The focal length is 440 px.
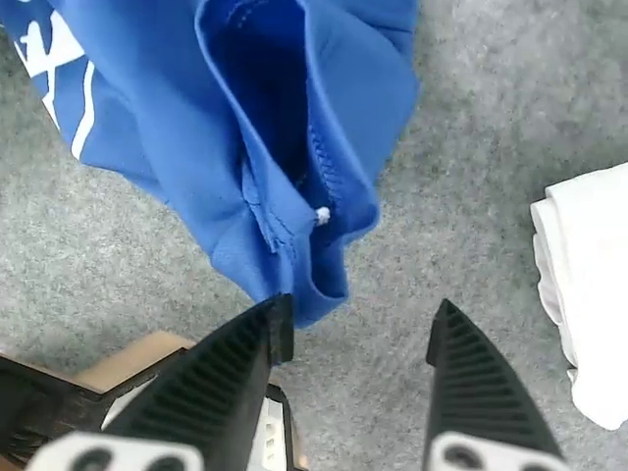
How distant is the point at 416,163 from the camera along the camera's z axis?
218 mm

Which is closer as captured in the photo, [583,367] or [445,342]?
[445,342]

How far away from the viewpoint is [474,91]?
8.16 inches

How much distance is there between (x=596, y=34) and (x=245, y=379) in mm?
213

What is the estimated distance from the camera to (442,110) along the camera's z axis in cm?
21.0

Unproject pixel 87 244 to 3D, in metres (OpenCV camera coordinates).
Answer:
(-0.121, 0.005, 0.227)

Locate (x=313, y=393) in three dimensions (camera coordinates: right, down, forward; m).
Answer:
(-0.006, 0.094, 0.264)

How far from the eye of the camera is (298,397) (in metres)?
0.264

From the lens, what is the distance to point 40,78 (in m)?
0.196

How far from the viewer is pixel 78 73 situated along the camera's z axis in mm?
194

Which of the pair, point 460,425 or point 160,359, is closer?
point 460,425

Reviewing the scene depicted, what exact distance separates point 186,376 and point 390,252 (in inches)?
6.12

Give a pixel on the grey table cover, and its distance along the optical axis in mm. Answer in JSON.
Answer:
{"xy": [471, 118], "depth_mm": 211}

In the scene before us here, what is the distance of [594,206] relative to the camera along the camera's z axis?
0.209 meters

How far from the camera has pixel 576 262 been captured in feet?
0.702

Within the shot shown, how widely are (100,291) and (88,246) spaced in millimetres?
26

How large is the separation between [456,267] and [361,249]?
0.053 m

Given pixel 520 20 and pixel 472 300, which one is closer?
pixel 520 20
